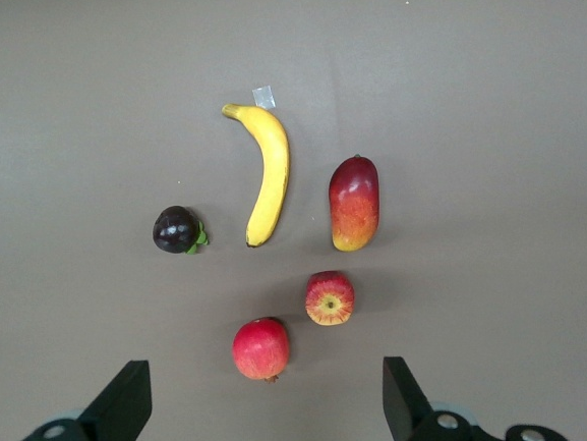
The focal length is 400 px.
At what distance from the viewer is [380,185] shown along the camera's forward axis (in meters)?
0.528

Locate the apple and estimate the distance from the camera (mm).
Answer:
(331,297), 496 mm

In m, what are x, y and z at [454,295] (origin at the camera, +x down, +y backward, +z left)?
(0.104, -0.544, -0.223)

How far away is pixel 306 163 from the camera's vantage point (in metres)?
0.530

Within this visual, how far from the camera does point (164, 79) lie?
0.524 metres

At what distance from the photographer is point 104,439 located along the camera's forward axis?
0.115 meters

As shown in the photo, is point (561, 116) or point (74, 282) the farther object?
point (74, 282)

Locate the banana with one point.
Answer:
[268, 176]

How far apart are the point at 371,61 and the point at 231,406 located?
0.533 meters

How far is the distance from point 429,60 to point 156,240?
42.0cm

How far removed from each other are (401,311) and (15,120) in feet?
1.980

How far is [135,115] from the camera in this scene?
53.5 cm

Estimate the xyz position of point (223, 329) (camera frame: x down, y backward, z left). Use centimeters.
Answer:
(15.9, -57.8, 10.3)

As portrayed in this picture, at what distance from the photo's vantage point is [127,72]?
52.6 cm

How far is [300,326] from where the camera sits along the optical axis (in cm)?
56.9

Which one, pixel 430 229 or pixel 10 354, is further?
pixel 10 354

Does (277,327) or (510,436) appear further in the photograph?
(277,327)

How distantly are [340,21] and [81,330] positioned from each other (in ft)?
1.884

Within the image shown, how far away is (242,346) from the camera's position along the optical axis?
51.4cm
